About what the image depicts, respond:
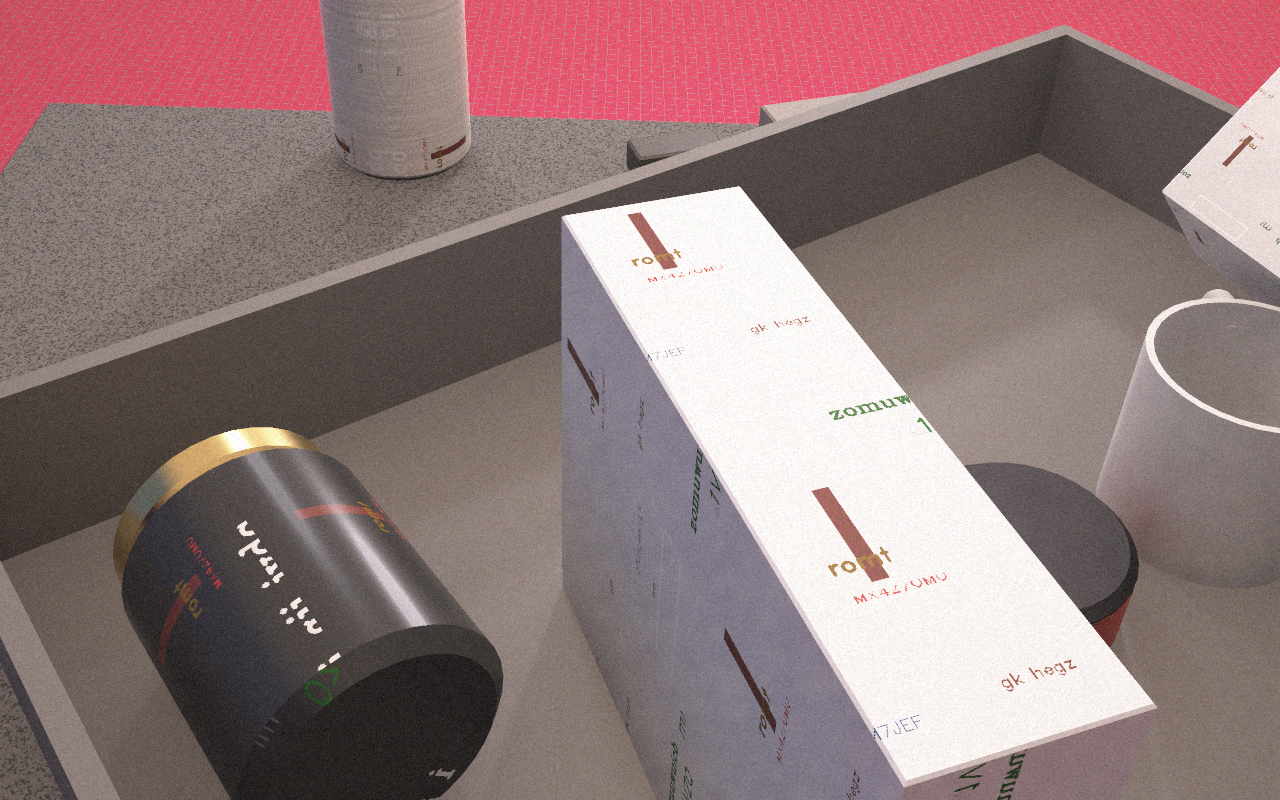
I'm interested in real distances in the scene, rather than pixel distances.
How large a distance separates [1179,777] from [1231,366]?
0.595 feet

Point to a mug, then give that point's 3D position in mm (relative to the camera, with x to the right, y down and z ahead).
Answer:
(1198,454), at (203, 20, 510)

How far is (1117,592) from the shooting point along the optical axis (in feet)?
1.61

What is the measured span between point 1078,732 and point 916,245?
1.523 feet

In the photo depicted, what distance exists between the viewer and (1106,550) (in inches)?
19.89

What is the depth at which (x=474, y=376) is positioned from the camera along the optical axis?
626 mm

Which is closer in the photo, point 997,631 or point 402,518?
point 997,631

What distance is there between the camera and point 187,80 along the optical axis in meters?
2.46

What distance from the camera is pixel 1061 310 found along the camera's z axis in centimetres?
68.0

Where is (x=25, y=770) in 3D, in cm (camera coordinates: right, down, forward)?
(-20.3, 12.2, 46.3)

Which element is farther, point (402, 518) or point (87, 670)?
point (402, 518)

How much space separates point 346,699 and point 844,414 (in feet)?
0.52

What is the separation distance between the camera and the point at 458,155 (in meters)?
0.77

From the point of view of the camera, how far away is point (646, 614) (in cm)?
42.4

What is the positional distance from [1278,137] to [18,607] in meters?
0.48

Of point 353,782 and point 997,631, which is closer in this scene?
point 997,631

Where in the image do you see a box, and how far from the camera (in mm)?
(800, 544), 321 mm

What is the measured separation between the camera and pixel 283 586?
1.344 ft

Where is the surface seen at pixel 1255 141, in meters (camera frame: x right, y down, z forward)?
(0.240, -0.101, 0.548)
